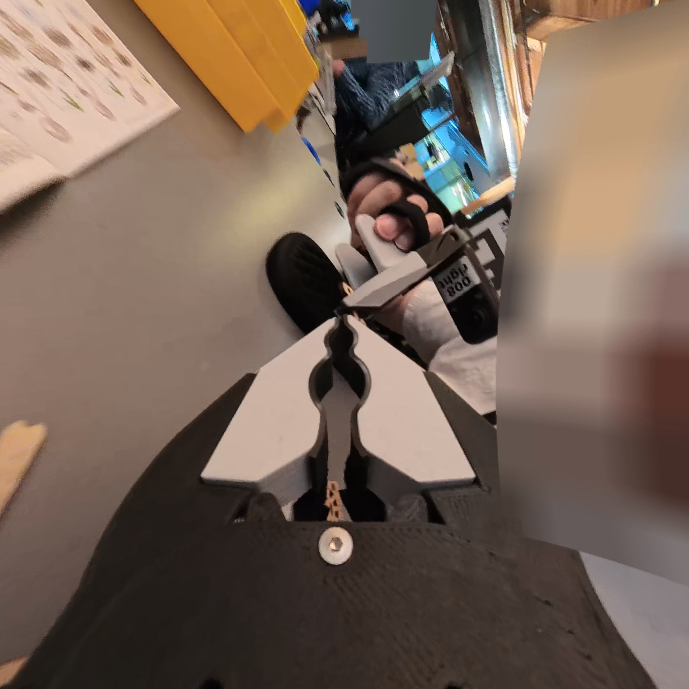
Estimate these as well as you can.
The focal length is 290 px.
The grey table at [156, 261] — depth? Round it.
About 16 cm.
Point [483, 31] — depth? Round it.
About 431 cm.
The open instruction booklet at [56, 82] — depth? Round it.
About 15 cm.
